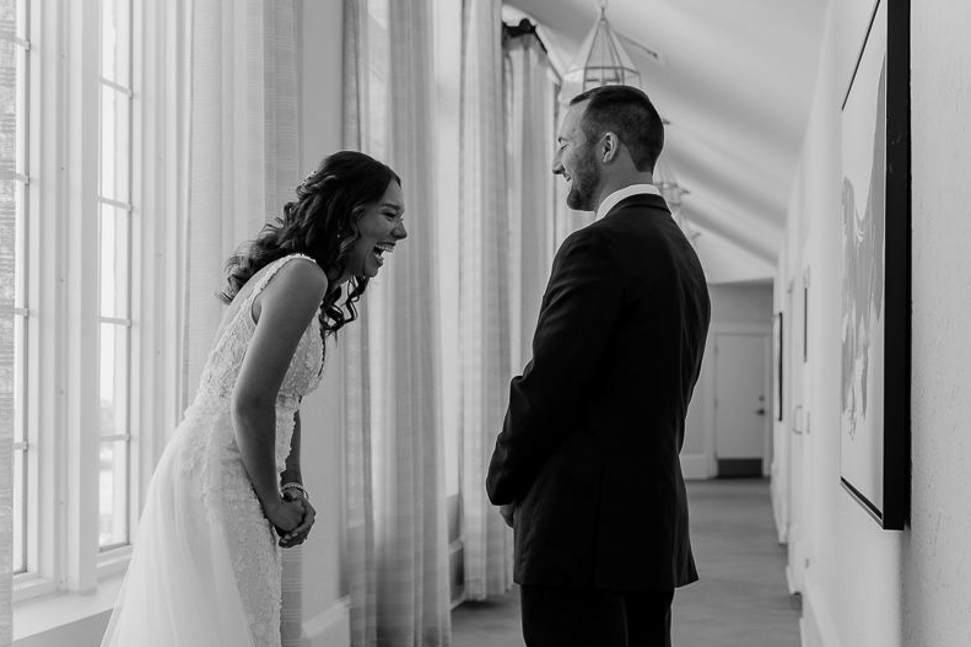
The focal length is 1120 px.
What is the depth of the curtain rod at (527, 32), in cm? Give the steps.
Opposite edges: (502, 34), (544, 42)
Physical size ~ 29.4 cm
Size in pixels = sqrt((544 - 502)**2 + (42 - 34)**2) = 43 px
Depth = focal length * physical size / size in pixels = 1120 * 29.4 / 43 = 765.8 cm
